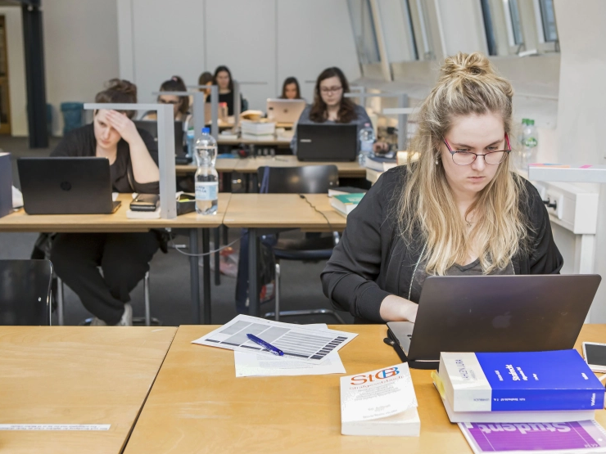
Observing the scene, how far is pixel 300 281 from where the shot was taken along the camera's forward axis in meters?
4.45

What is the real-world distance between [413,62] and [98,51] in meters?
6.78

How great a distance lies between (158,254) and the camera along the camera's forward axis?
4.97 meters

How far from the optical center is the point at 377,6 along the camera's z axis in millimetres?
8112

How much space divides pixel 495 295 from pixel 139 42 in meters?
9.37

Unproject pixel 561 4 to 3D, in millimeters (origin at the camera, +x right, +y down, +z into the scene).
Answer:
(1018, -878, 2778)

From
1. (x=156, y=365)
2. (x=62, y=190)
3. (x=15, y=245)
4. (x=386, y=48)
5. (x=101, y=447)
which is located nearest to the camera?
(x=101, y=447)

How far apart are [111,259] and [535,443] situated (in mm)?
2315

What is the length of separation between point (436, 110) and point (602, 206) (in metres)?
1.13

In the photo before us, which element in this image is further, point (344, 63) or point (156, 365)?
point (344, 63)

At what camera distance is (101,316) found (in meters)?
3.03

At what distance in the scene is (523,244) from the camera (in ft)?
5.78

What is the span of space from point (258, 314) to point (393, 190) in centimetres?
146

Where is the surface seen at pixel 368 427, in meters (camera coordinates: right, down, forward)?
(0.11, 0.32, 1.14)

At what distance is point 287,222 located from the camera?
2876mm

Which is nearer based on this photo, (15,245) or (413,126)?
(413,126)

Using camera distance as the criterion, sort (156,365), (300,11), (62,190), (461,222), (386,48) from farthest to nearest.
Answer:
(300,11)
(386,48)
(62,190)
(461,222)
(156,365)

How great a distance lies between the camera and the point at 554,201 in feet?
9.05

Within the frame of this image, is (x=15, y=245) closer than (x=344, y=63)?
Yes

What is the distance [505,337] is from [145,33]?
30.6 feet

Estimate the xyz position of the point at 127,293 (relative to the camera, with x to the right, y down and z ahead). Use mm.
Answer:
(-766, 289, 3106)

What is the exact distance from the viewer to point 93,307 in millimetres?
3028

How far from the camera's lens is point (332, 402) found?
1.27m
